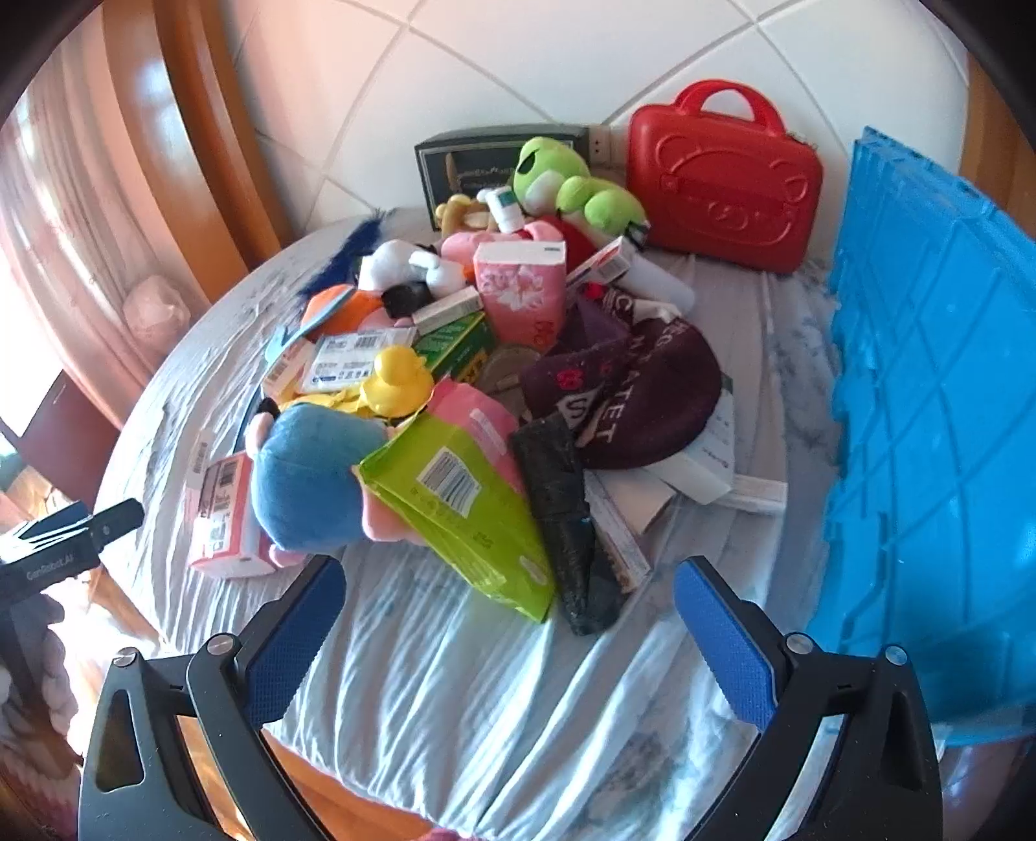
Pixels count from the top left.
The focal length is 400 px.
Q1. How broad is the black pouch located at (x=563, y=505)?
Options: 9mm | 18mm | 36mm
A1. 36mm

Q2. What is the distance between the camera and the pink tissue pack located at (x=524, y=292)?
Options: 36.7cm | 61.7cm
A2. 36.7cm

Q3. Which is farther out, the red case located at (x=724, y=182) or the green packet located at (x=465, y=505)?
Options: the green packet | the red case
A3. the red case

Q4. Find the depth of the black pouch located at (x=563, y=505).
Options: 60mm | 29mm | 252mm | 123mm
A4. 252mm

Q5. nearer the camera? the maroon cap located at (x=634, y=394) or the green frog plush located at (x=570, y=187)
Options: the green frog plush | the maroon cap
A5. the maroon cap

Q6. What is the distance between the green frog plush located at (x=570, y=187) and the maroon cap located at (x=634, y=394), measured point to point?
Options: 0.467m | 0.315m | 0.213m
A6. 0.315m

